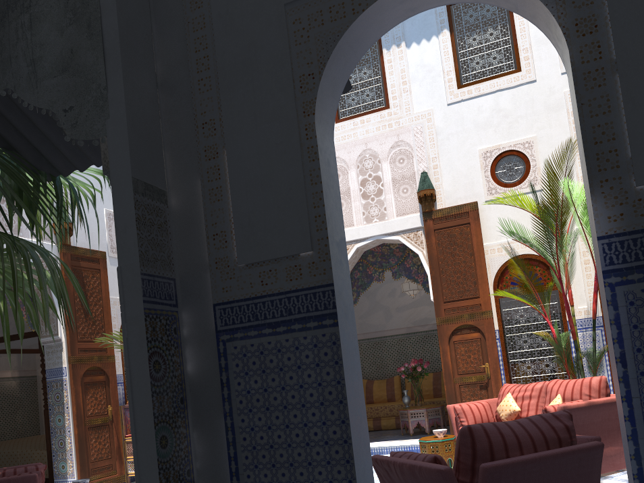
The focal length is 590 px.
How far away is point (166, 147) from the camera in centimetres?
208

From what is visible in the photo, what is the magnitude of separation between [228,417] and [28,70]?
1.25 m

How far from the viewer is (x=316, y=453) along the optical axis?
1681mm

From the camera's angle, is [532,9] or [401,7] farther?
[401,7]

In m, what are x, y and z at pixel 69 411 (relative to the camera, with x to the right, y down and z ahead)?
(-2.48, 1.66, 5.61)

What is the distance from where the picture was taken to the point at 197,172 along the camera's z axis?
2014mm

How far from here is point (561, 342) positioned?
517cm

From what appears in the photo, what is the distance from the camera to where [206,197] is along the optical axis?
197 cm

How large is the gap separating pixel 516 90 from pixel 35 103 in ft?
17.6

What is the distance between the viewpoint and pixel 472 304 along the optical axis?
19.8ft

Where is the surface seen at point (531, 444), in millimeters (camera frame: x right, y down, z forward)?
(805, 775, 2183)

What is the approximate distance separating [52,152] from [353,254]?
13.3 feet

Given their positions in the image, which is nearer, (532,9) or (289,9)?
(532,9)

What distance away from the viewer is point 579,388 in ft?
14.1

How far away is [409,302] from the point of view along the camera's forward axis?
869 centimetres

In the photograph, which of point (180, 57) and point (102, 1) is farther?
point (180, 57)

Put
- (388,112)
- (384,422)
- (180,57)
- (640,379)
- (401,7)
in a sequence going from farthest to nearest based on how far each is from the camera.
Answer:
(384,422) > (388,112) > (180,57) > (401,7) > (640,379)

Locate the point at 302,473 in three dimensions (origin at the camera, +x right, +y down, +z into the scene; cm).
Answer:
(-6, 69, 169)

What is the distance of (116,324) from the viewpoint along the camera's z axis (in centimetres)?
653

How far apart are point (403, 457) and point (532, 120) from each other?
182 inches

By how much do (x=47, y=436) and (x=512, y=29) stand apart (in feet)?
21.5

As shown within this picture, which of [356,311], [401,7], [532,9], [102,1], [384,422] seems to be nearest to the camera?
[532,9]

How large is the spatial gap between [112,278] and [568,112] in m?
5.09
